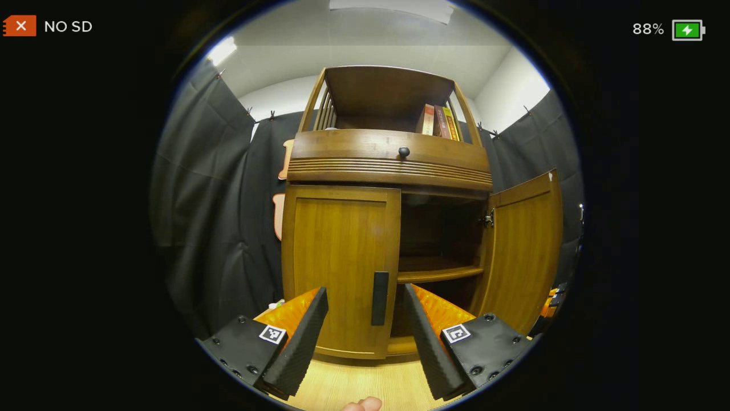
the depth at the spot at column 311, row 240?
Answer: Maybe 38.1 cm.
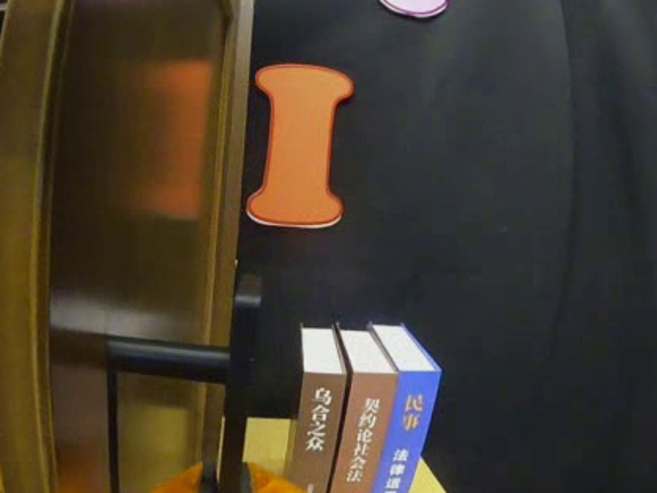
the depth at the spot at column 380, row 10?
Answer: Maybe 83.9 cm.
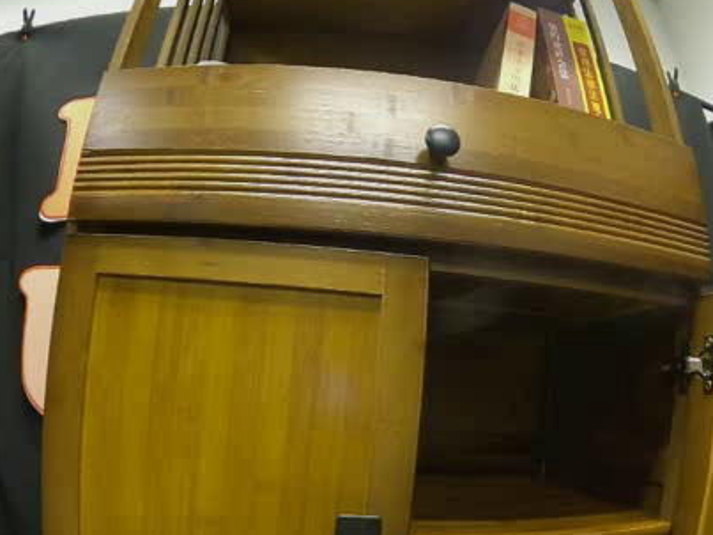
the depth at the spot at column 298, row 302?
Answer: Maybe 37.8 cm.
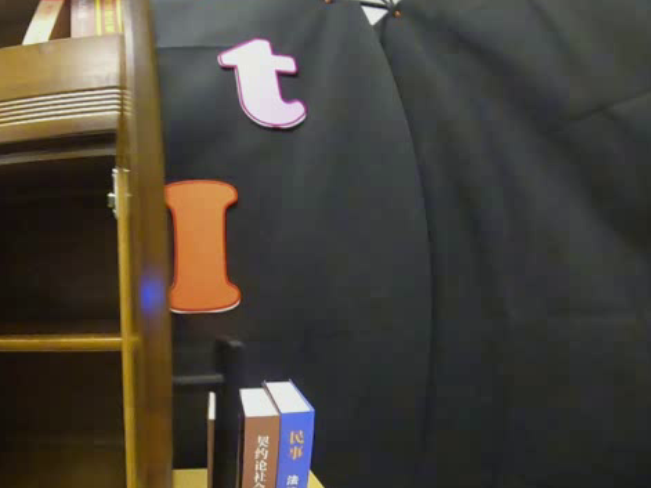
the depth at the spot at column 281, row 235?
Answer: Maybe 96.7 cm.
